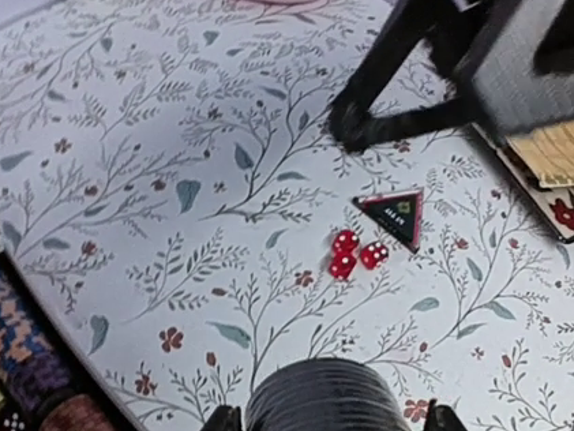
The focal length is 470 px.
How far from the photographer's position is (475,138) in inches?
18.28

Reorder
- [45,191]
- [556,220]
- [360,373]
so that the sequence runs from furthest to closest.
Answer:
[556,220], [45,191], [360,373]

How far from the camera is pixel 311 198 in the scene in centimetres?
38.2

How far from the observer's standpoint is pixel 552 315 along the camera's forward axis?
344 millimetres

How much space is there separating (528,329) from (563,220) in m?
0.129

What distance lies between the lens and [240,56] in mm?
483

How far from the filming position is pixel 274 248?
0.348 m

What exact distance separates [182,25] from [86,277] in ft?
1.082

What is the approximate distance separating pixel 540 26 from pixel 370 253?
0.289m

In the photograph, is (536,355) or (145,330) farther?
(536,355)

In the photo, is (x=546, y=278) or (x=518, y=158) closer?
(x=546, y=278)

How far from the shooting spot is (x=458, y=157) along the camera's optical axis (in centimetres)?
44.2

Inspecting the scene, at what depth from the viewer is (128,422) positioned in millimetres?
231

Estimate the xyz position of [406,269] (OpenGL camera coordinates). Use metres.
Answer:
(0.093, -0.043, -0.353)

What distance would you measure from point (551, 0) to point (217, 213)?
0.306 meters

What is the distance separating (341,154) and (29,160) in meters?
0.279

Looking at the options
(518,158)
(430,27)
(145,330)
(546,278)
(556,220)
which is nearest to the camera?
(430,27)

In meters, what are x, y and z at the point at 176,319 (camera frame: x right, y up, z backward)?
(-0.075, -0.070, -0.303)

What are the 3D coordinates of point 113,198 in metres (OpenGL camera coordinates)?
(-0.137, 0.012, -0.351)

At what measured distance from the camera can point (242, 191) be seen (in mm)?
375

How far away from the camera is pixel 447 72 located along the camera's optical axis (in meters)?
0.167

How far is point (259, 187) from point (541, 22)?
31.3 cm

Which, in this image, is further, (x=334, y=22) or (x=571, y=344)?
(x=334, y=22)
